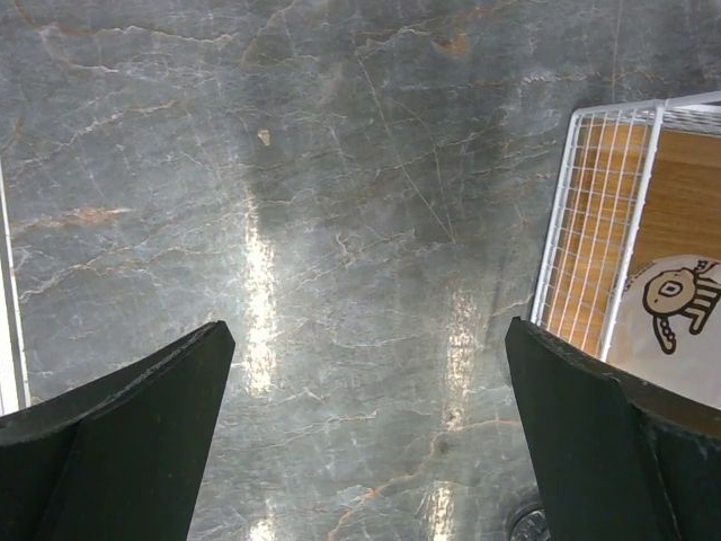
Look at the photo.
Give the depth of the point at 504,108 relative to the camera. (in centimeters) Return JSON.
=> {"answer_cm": 30.2}
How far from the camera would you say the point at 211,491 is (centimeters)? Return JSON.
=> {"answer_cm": 35.2}
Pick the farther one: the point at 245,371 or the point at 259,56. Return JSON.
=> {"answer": "point at 245,371"}
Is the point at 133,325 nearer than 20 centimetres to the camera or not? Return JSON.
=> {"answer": false}
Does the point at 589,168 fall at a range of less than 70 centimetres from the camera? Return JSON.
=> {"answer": true}
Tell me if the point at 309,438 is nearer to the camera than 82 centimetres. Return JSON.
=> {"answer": true}
